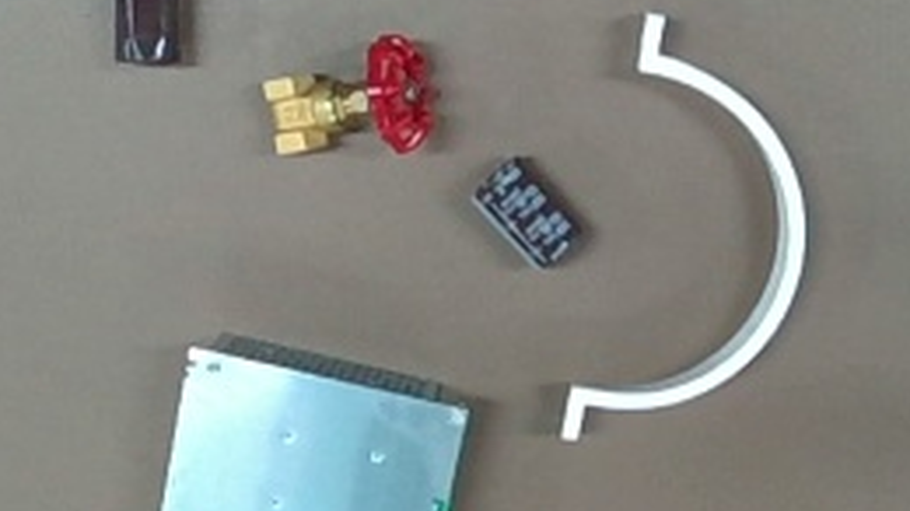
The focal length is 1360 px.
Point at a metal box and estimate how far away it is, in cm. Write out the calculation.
Pixel: (316, 463)
Edges: (175, 436), (448, 497)
Apparent size = √((448 − 175)² + (497 − 436)²) = 280 px
True size ≈ 12.9 cm
Distance = focal length × true size / apparent size = 1360 × 12.9 / 280 = 62.7 cm
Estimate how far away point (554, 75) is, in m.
0.625
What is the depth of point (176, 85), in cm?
63.3
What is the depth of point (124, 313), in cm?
65.5
